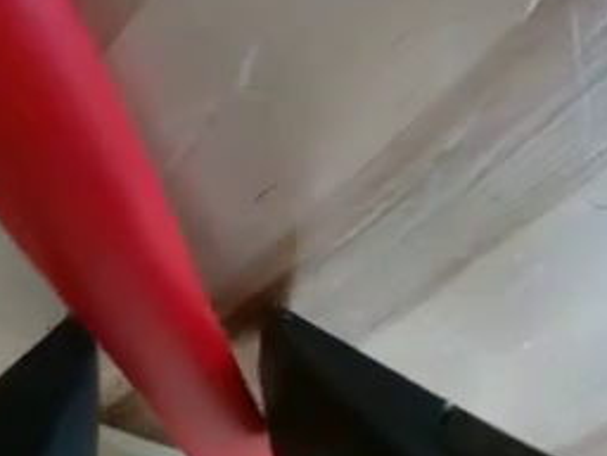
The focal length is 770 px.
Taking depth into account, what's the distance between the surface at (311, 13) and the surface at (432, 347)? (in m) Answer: 0.059m
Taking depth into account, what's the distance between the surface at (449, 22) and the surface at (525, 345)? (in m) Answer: 0.059m
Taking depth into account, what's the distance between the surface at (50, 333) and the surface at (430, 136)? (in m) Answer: 0.050m
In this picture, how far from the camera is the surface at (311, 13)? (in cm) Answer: 7.2cm
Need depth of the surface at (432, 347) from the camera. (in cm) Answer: 11.5cm
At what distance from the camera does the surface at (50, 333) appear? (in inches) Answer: 3.6in
